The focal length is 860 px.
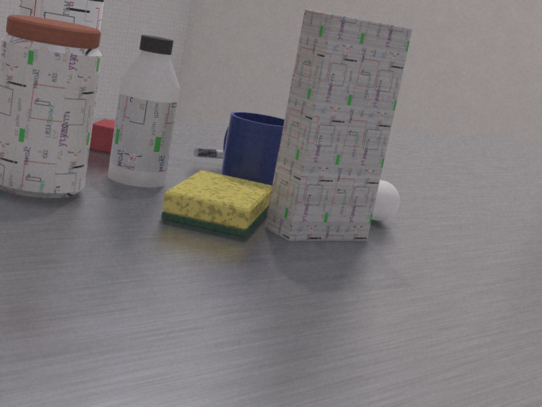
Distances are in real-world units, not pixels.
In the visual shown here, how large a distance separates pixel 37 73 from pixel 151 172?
0.166 m

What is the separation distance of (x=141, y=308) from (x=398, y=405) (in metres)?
0.164

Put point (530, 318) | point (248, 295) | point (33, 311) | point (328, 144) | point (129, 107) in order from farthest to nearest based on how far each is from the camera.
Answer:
1. point (129, 107)
2. point (328, 144)
3. point (530, 318)
4. point (248, 295)
5. point (33, 311)

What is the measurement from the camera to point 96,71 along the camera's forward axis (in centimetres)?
70.7

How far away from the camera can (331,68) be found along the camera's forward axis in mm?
685

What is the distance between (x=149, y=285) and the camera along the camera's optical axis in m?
0.550

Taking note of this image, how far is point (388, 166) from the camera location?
117.9cm

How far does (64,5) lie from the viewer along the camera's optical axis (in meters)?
0.892

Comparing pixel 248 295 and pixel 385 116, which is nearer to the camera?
pixel 248 295

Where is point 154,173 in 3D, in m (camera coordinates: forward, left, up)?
(0.808, 0.110, 0.028)

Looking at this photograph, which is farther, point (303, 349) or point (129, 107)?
point (129, 107)

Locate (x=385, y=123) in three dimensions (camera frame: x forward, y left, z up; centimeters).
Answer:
(73.2, -9.7, 6.8)

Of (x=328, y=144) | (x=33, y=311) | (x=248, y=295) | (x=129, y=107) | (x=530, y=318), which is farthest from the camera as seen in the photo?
(x=129, y=107)

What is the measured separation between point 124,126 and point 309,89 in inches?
7.74

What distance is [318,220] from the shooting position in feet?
2.372

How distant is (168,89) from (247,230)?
6.76 inches

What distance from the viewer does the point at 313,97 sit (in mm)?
689

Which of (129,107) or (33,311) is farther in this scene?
(129,107)

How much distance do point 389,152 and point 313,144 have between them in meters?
0.632

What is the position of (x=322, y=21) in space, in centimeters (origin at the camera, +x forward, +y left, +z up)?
(68.1, -4.1, 14.4)

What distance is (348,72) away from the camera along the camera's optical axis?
695 millimetres

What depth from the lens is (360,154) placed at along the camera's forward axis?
72.7cm

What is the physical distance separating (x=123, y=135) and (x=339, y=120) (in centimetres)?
21.4
